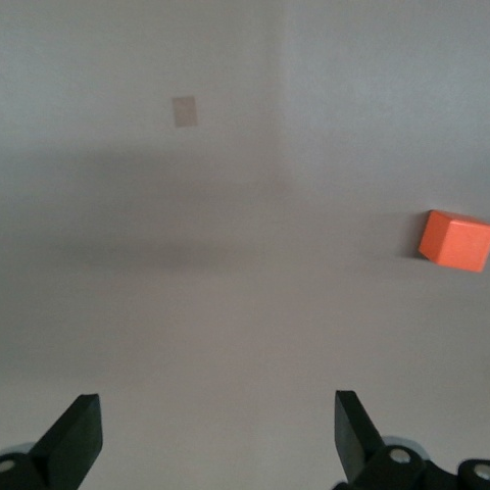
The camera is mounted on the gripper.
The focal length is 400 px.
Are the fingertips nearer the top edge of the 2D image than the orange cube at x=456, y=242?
Nope
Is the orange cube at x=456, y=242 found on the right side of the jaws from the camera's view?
Yep
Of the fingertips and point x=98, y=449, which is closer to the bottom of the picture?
Point x=98, y=449
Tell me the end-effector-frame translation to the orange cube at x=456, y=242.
Right: 0.223 metres, up: 0.049 metres and forward: 0.237 metres
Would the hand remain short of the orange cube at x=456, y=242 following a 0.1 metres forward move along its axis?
Yep
